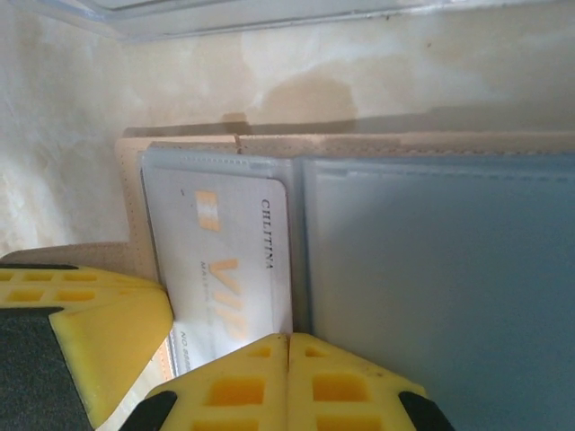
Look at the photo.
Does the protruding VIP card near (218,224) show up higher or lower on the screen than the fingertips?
The protruding VIP card near (218,224) is higher in the photo.
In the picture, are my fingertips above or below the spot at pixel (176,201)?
In the picture, the fingertips are below the spot at pixel (176,201).
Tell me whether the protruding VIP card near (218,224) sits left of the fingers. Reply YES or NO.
YES
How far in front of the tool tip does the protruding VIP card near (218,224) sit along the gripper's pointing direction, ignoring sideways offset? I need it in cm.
That'd be 1.9 centimeters.
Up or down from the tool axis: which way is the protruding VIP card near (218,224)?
It's up in the gripper's frame.
